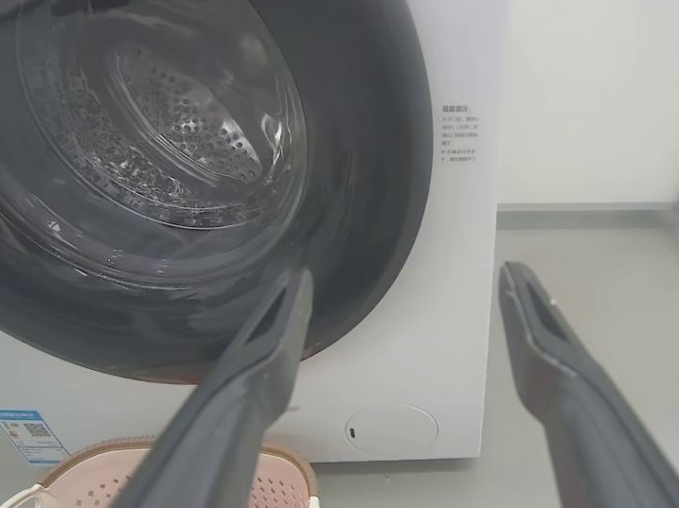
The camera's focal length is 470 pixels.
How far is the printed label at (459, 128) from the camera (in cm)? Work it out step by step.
Actual size ≈ 4.4 cm
Endpoints: (459, 105), (459, 162)
Size in pixels = 162 - 105 = 57 px
Depth = focal length * actual size / size in pixels = 470 * 4.4 / 57 = 36.3 cm
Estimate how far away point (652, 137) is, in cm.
94.0
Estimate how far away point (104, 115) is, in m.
0.39
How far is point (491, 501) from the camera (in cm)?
54.3
